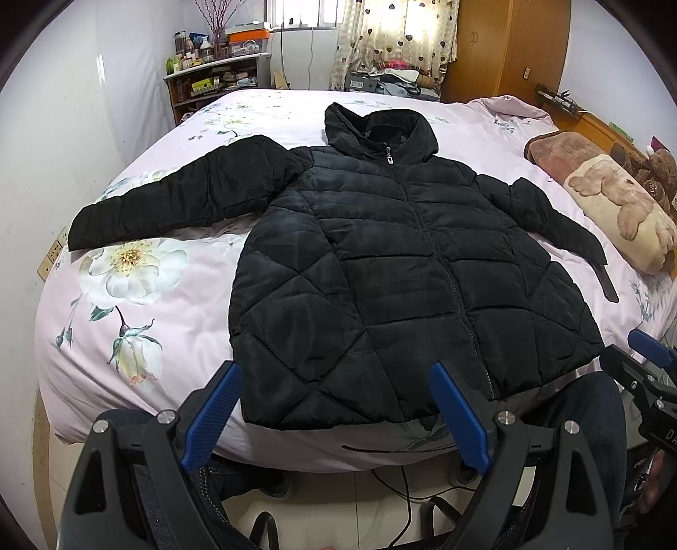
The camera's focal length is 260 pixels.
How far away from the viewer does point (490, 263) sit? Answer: roughly 27.8 cm
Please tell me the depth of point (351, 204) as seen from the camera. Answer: roughly 31.0 cm
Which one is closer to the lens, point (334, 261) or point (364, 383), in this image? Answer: point (364, 383)
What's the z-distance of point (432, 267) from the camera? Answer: roughly 26.2 cm
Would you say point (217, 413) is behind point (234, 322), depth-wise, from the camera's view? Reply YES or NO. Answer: NO
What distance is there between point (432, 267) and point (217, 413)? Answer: roughly 24.4 cm
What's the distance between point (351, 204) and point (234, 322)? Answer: roughly 20.6 cm
